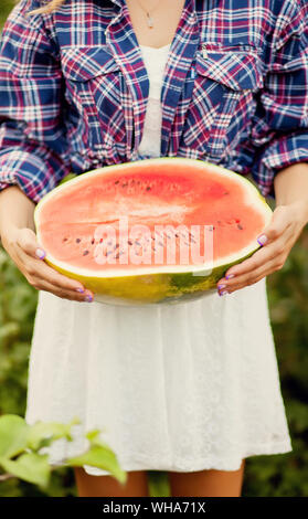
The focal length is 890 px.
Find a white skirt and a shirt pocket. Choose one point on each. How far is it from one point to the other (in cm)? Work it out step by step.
White skirt: at (160, 381), depth ≈ 145.0 cm
Shirt pocket: at (222, 98), depth ≈ 142.6 cm
Offset across the image ≈ 46.5 cm
Depth offset = 145.0 - 142.6 = 2.4 cm
Straight-line distance = √(offset across the image² + depth offset²) = √(46.5² + 2.4²) = 46.6 cm
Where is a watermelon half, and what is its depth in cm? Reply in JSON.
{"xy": [151, 228], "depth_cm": 130.9}
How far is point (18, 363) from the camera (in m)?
2.029
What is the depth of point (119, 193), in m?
1.370
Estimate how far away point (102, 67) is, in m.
1.413
